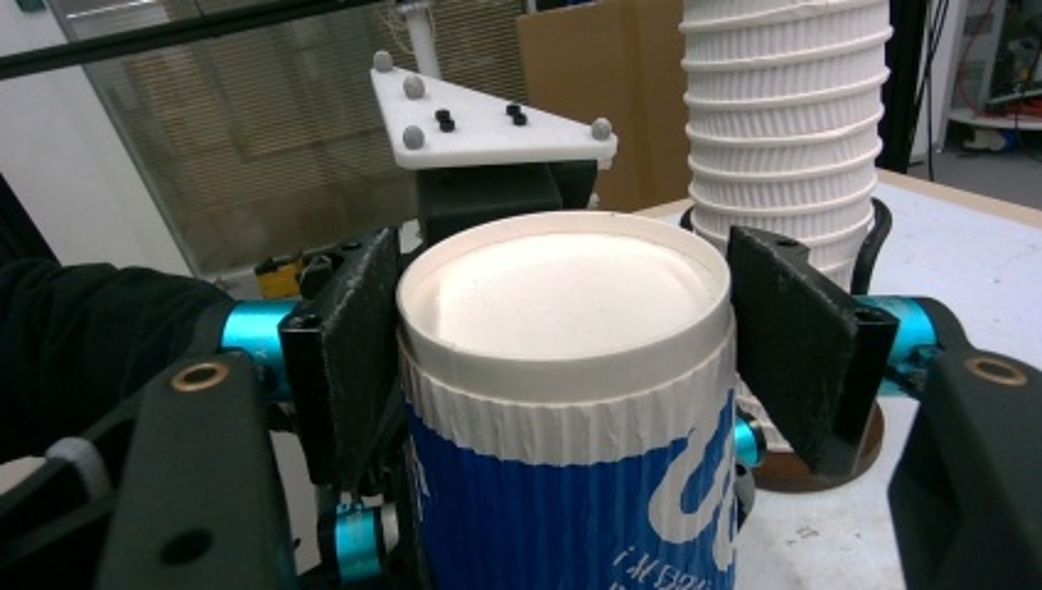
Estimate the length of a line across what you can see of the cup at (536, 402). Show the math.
Actual size: about 5.4 cm
Edges: (408, 405), (730, 398)
Size in pixels = sqrt((730 - 408)^2 + (405 - 398)^2) = 322 px
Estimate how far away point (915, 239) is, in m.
0.462
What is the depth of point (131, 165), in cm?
234.2
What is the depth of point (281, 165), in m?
2.567
